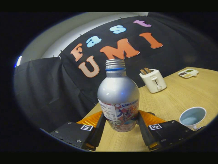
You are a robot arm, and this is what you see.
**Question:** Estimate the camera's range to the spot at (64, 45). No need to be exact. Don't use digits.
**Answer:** Forty-nine inches.

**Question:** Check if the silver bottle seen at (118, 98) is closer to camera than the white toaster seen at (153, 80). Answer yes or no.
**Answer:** Yes.

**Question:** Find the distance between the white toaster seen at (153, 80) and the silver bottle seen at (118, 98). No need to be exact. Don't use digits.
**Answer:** Sixteen inches.

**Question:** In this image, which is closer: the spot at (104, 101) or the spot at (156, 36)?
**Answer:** The spot at (104, 101).

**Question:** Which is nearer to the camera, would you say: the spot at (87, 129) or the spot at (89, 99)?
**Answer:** The spot at (87, 129).

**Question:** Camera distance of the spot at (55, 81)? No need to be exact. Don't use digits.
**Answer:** Forty-one inches.

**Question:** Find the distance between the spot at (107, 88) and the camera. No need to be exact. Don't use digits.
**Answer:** Four inches.

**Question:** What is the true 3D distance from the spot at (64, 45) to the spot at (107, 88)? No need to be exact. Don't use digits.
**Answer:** Seventy-one inches.

